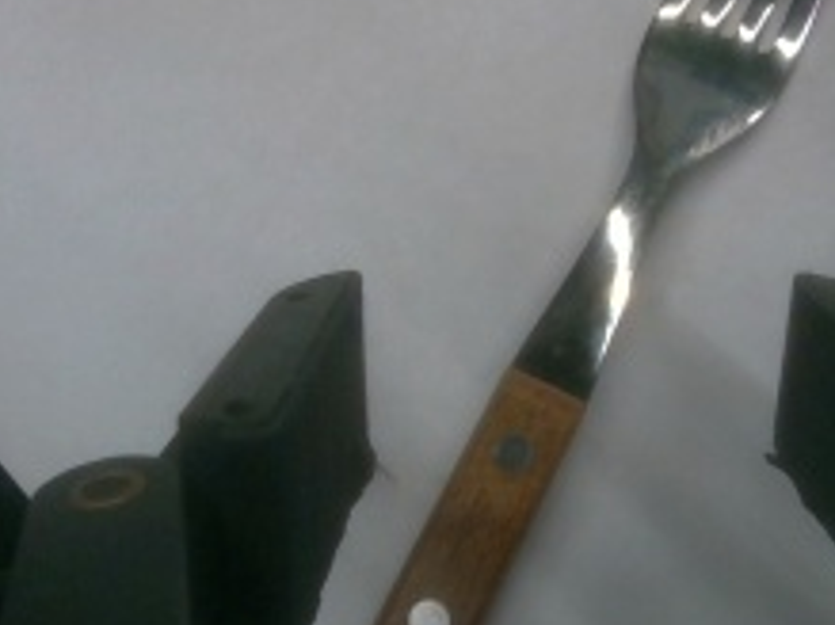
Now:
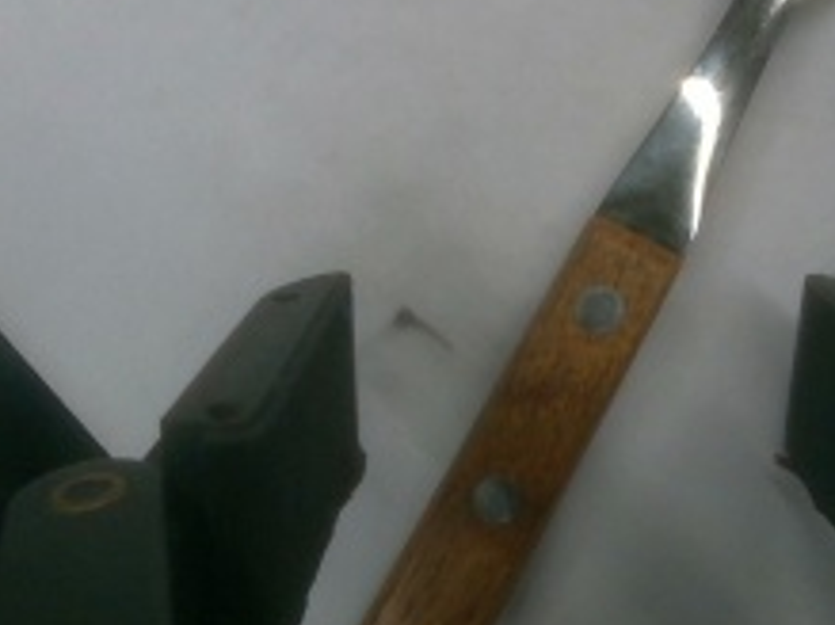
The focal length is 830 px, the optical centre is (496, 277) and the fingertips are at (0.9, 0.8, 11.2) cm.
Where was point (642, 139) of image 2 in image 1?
[551, 299]
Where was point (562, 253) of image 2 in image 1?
[485, 398]
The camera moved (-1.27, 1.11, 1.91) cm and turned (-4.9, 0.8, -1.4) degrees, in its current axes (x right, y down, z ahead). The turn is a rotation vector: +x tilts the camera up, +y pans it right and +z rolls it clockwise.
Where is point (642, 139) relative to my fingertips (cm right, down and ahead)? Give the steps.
Same point in image 1: (551, 299)
Lens distortion: small
Corrected for the turn = (551, 299) rotated by (4.9, -0.8, 1.4) degrees = (540, 229)
Shift in x = 540 − 642 = -102 px
Pixels from centre = 540 − 496 = 44 px
Depth = (focal length × move right − pixels from centre × move ahead) ÷ shift = (830 × (-1.27) − 44 × 1.91) ÷ (-102) = (-1054.1 − 84.04) ÷ (-102) = -1138.14 ÷ (-102) = 11.2 cm
Right of the camera = (x − centre x) × depth ÷ focal length = (642 − 496) × 11.2 ÷ 830 = 2.0 cm
Down from the camera = (y − centre y) × depth ÷ focal length = (139 − 277) × 11.2 ÷ 830 = -1.9 cm
Offset = (right, down, depth) − fingertips = (2.0, -1.9, 11.2) − (0.9, 0.8, 11.2) = (1.1, -2.7, 0.0) cm
Between the fingers? no
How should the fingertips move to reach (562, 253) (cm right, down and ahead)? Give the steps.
Same point in image 1: (485, 398)
Lens distortion: small
Corrected for the turn = (485, 398) rotated by (4.9, -0.8, 1.4) degrees = (471, 326)
Shift in x = 471 − 562 = -91 px
Pixels from centre = 471 − 496 = -25 px
Depth = (focal length × move right − pixels from centre × move ahead) ÷ shift = (830 × (-1.27) − (-25) × 1.91) ÷ (-91) = (-1054.1 − (-47.75)) ÷ (-91) = -1006.35 ÷ (-91) = 11.1 cm
Right of the camera = (x − centre x) × depth ÷ focal length = (562 − 496) × 11.1 ÷ 830 = 0.9 cm
Down from the camera = (y − centre y) × depth ÷ focal length = (253 − 277) × 11.1 ÷ 830 = -0.3 cm
Offset = (right, down, depth) − fingertips = (0.9, -0.3, 11.1) − (0.9, 0.8, 11.2) = (0.0, -1.1, -0.1) cm
Between the fingers? maybe
